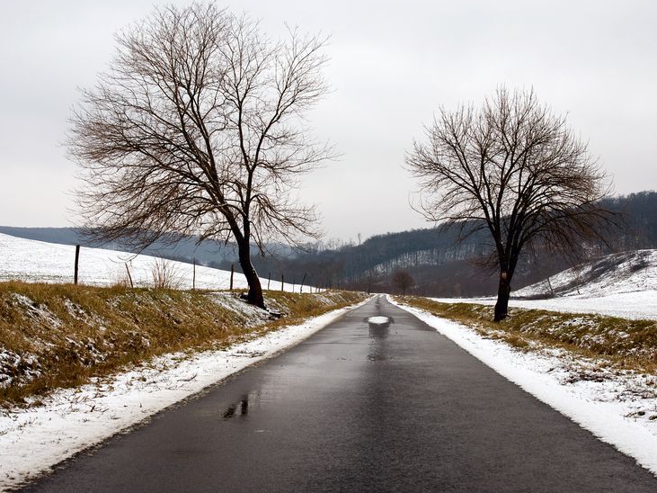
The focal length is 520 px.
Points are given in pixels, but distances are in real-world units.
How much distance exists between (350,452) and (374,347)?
8.95 m

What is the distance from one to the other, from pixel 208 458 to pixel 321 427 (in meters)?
1.44

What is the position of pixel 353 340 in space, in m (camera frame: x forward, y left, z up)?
(15.49, -0.76, -2.83)

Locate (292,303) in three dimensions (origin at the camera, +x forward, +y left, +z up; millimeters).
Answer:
(31776, 2200, -3528)

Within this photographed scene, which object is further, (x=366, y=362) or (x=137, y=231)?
(x=137, y=231)

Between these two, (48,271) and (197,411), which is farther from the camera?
(48,271)

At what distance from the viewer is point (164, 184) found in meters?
19.6

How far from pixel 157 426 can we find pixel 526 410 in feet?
14.4

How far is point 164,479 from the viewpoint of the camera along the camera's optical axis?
12.9ft

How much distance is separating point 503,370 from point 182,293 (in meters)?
11.0

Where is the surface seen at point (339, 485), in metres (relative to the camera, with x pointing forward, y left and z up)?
(3.81, -0.08, -1.78)

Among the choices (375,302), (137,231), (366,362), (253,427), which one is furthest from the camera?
(375,302)

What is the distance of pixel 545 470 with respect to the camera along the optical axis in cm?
415

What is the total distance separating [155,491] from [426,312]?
3517 cm

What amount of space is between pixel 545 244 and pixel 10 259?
43.7 m

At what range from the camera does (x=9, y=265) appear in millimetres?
41560

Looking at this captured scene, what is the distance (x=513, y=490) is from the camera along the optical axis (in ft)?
12.2

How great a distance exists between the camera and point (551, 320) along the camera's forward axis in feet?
60.3

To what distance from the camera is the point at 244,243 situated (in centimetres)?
2238

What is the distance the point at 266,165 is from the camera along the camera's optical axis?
22.3m

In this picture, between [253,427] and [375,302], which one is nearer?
[253,427]

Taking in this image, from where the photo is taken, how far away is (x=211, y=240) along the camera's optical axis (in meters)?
21.5

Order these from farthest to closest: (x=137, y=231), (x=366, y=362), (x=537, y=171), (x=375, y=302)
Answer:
(x=375, y=302) > (x=537, y=171) > (x=137, y=231) > (x=366, y=362)
